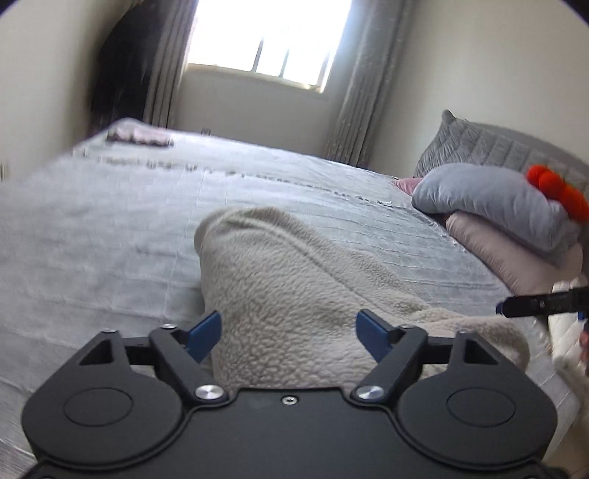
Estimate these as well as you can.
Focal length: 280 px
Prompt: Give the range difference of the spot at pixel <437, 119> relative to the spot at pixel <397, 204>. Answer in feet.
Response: 2.0 feet

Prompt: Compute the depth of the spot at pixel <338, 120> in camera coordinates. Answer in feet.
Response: 7.6 feet

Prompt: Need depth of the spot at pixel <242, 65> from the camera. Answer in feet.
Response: 6.8 feet

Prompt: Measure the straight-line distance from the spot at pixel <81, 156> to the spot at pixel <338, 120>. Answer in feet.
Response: 7.1 feet

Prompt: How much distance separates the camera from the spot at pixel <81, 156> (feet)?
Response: 2.2 feet

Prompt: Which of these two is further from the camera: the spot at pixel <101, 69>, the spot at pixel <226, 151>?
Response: the spot at pixel <101, 69>

